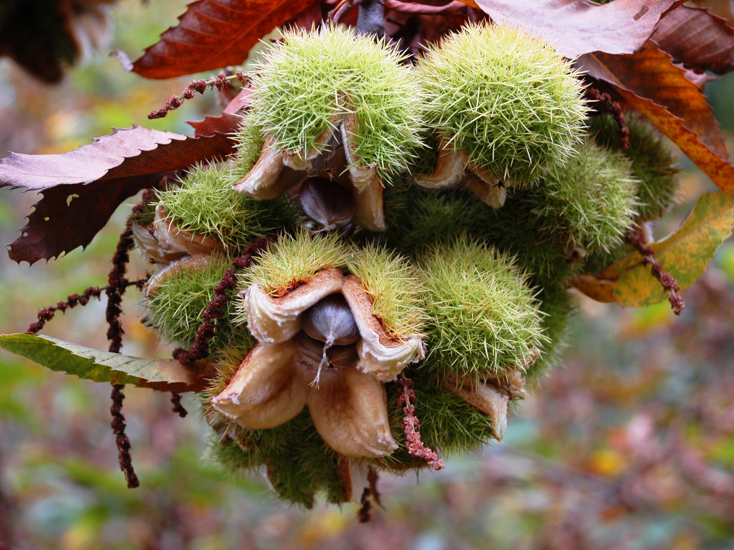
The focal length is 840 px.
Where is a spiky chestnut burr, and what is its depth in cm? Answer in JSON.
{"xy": [330, 119], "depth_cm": 24.2}
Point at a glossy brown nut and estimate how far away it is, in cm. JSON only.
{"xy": [331, 322], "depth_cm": 24.0}
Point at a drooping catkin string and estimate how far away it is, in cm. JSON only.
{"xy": [118, 336], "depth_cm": 27.8}
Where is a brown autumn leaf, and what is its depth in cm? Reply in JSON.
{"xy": [93, 184], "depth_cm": 27.0}
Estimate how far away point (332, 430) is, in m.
0.257
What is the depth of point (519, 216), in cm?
28.8
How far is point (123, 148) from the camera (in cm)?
26.9
